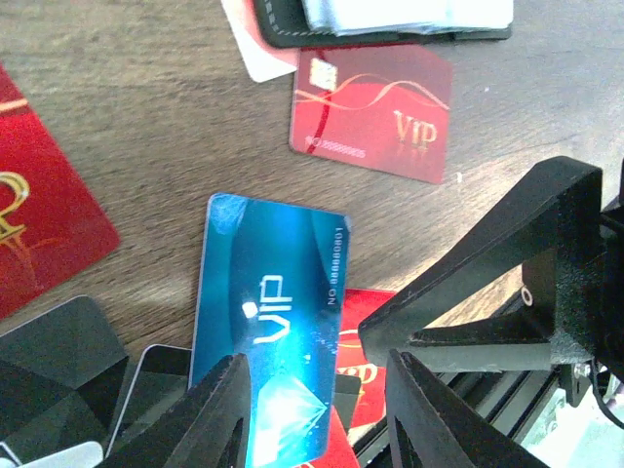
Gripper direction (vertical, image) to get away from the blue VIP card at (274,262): down.
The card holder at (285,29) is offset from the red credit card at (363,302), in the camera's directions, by 2.7 cm left, 8.5 cm up and 3.5 cm back.
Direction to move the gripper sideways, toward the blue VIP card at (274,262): left.
